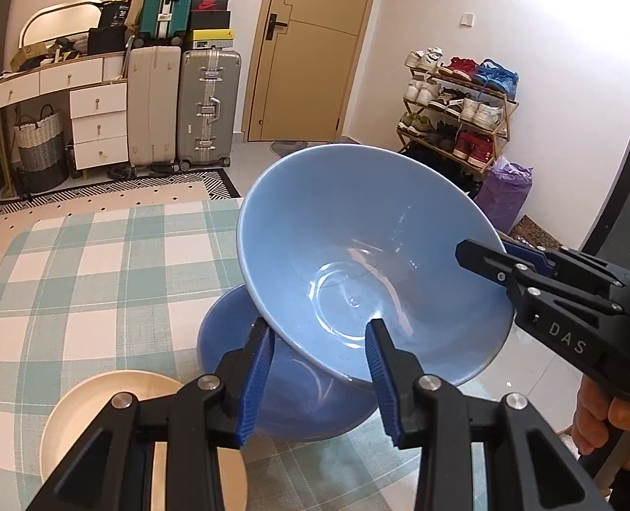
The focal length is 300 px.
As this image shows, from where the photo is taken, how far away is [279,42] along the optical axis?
7.661ft

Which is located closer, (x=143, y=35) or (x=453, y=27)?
(x=143, y=35)

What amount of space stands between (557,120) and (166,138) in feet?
9.39

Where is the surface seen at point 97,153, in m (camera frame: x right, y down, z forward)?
(-1.621, -0.747, 1.663)

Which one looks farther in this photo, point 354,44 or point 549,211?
point 354,44

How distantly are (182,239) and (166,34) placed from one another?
1902mm

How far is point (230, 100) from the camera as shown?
1.93 metres

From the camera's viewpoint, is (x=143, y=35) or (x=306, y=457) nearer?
(x=306, y=457)

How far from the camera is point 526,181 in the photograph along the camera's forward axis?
1512mm

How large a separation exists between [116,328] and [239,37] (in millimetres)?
2767

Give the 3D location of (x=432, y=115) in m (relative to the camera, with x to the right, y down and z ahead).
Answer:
(0.969, -1.150, 2.106)

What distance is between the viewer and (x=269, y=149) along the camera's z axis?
287.7 cm

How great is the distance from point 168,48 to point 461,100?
82.26 inches

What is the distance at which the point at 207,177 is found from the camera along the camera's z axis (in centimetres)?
212.7

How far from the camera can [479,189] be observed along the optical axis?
182.8cm

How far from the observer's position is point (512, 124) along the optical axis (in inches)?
66.95

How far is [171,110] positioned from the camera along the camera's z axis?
70.32 inches
